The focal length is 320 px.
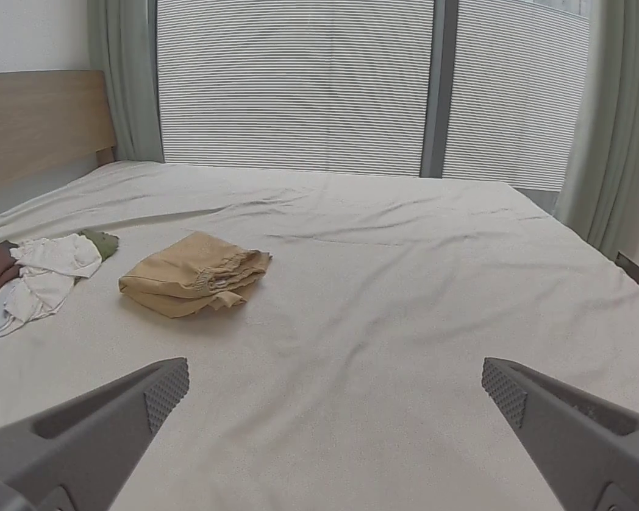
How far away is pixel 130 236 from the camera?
0.759m

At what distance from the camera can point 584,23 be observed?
937 mm

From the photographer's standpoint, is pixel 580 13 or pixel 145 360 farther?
pixel 580 13

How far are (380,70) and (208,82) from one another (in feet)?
2.735

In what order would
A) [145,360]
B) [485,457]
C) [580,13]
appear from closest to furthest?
[485,457] → [145,360] → [580,13]

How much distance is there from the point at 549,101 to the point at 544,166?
0.317 meters

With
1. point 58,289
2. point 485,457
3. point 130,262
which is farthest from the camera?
point 130,262

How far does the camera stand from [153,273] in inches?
21.27

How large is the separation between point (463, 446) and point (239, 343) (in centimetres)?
33.5

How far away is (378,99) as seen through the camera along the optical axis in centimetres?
134.0

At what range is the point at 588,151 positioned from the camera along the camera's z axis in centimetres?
110.0

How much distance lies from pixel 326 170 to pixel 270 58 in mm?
606

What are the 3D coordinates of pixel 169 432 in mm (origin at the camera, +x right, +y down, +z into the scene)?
(-178, 216, 342)

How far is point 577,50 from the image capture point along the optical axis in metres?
1.006

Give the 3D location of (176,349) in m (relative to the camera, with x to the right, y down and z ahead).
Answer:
(-0.217, 0.147, 0.461)

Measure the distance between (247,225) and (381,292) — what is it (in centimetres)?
42.3

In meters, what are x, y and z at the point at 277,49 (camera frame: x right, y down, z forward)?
(-0.206, -0.939, 1.262)

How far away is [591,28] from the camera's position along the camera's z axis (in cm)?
87.9

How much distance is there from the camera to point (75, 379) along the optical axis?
385 mm

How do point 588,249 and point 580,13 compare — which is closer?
point 588,249

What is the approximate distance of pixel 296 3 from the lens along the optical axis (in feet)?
3.787

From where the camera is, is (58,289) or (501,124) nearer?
(58,289)

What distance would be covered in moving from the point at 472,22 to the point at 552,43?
416 millimetres
